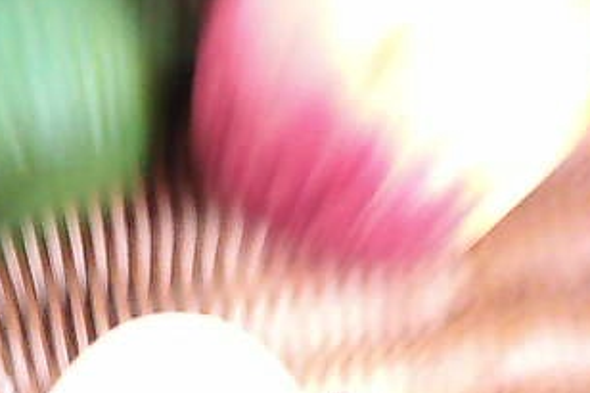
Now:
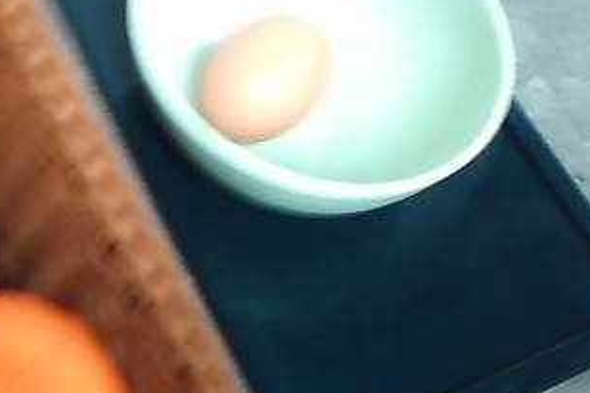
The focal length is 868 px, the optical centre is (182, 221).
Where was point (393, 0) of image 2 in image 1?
out of view
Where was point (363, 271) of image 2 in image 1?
out of view
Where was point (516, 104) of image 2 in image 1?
out of view
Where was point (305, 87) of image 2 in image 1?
out of view
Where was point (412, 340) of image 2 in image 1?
out of view
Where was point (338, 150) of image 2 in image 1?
out of view
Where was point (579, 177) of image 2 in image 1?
out of view
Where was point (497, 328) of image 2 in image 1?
out of view
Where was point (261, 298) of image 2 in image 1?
out of view
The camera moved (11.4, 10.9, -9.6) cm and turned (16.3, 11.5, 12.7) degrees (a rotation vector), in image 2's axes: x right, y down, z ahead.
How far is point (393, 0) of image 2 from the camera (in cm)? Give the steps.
In image 1: out of view, so can't triangulate
Estimated depth ≈ 35.9 cm
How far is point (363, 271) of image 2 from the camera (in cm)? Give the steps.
In image 1: out of view, so can't triangulate
Estimated depth ≈ 33.5 cm
